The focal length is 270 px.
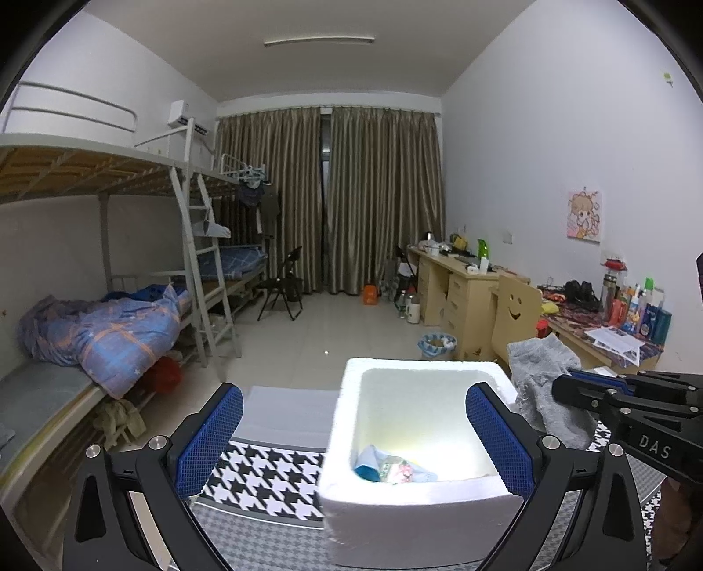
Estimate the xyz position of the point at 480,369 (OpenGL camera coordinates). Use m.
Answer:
(0.139, -0.070, -0.269)

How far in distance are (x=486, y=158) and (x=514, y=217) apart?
2.723 feet

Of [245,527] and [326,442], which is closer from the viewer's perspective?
[245,527]

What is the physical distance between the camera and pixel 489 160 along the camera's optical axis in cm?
217.7

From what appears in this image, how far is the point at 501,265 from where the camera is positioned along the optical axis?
218.0cm

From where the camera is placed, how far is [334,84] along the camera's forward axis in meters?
2.91

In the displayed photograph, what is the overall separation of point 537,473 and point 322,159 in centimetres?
404.2

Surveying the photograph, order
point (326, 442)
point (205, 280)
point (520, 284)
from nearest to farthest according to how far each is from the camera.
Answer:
point (326, 442) < point (520, 284) < point (205, 280)

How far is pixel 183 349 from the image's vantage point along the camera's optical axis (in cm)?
188.6

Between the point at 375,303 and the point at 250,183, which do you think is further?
the point at 375,303

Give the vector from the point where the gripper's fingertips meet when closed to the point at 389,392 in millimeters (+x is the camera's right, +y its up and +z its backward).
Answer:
(39, -59, -152)

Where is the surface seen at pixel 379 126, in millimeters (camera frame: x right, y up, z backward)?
(366, 2523, -3191)

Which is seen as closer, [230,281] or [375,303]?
[230,281]

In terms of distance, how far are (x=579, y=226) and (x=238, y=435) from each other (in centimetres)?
188.0

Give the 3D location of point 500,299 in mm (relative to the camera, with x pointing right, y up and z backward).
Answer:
(763, 33, -1267)

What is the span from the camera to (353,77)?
2.68 metres

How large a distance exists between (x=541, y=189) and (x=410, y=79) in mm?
2571

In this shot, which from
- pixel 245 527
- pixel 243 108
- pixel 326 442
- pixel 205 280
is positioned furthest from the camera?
pixel 243 108

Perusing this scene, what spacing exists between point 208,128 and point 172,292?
3.21 meters

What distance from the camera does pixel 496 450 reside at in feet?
0.26

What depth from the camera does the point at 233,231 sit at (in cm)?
355.2

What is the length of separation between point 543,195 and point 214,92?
4269 mm

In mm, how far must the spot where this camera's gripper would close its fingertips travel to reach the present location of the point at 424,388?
177

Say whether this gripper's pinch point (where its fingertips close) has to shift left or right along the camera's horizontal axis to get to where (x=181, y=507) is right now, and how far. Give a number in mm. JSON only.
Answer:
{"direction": "left", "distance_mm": 43}

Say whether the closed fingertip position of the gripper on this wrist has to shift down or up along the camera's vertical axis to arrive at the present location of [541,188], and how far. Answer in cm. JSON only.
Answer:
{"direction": "up", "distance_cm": 89.1}

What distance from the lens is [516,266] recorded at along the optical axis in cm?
194.9

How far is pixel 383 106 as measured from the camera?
312.2 cm
